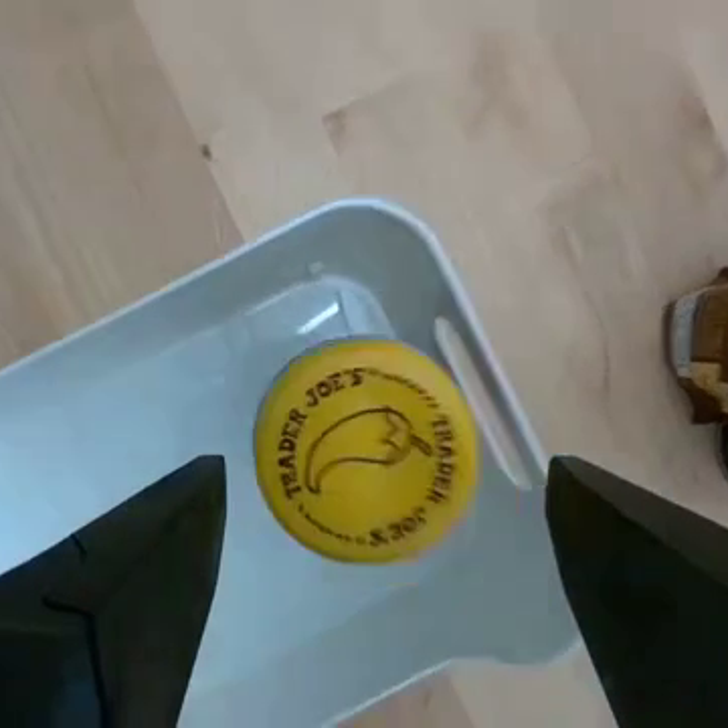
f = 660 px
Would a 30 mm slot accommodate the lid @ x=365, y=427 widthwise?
no
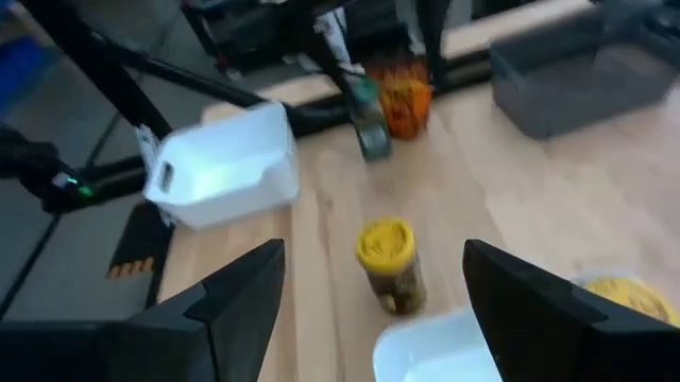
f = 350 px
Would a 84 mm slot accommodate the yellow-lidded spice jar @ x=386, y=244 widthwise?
yes
